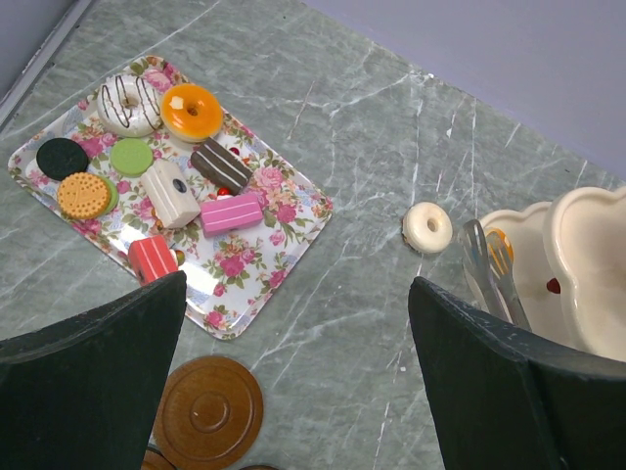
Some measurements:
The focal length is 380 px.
Q1. Suppose someone pokes the orange doughnut at 192,115 so it slides right in the picture; does it go away from the centre or toward the centre of the frame?
A1. Toward the centre

Q2. After exchanging the two side halves of this picture, would the right half contain the orange doughnut at 192,115?
A2. Yes

